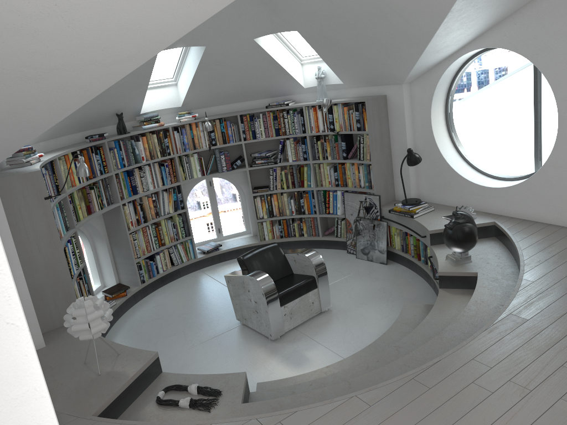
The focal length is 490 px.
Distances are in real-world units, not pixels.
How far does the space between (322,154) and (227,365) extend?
10.4 ft

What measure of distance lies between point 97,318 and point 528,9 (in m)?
4.52

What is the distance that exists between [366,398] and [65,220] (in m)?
3.58

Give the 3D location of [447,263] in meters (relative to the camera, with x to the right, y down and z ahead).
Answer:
(1.59, 0.64, 4.76)

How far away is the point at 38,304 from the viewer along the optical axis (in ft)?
13.6

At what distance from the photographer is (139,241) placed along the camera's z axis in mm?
6239

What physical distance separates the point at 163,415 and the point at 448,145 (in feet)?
14.3

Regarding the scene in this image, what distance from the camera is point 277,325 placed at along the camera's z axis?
15.7 feet

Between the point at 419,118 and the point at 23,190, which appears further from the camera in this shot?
the point at 419,118

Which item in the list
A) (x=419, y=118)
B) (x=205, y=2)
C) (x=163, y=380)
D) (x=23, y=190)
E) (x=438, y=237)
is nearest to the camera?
(x=205, y=2)

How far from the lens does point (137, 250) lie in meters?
6.19

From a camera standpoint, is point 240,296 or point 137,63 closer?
point 137,63

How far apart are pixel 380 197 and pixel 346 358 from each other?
2538 mm

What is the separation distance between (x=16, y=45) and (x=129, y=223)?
4.05 m

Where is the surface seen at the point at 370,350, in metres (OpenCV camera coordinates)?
(0.73, 1.29, 4.16)

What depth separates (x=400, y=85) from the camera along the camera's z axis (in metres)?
5.85

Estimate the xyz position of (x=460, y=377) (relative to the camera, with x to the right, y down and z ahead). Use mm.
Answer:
(1036, 1051, 2875)

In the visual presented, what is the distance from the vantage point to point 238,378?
3.46 meters

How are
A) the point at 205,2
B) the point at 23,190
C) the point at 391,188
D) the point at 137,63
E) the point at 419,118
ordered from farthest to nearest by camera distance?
the point at 391,188 → the point at 419,118 → the point at 23,190 → the point at 137,63 → the point at 205,2

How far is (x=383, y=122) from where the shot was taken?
609cm

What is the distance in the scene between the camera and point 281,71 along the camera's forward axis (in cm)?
625

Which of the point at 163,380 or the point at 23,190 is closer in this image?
the point at 163,380

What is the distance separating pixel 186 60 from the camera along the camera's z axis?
6.12 metres
